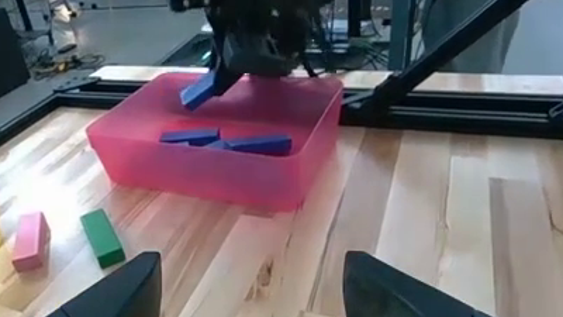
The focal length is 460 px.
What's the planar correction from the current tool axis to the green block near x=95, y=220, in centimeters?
You'd move 13.3 centimeters left and 12.5 centimeters down.
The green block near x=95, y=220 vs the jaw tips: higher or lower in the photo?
In the photo, the green block near x=95, y=220 appears higher than the jaw tips.
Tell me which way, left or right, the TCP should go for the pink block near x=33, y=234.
Left!
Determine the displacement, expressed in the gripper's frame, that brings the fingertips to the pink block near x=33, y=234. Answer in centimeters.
You'd move 19.5 centimeters left, 13.7 centimeters down and 31.8 centimeters forward.
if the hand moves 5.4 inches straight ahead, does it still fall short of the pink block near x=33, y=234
yep
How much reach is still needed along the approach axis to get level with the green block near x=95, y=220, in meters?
Roughly 0.326 meters ahead of the tips.
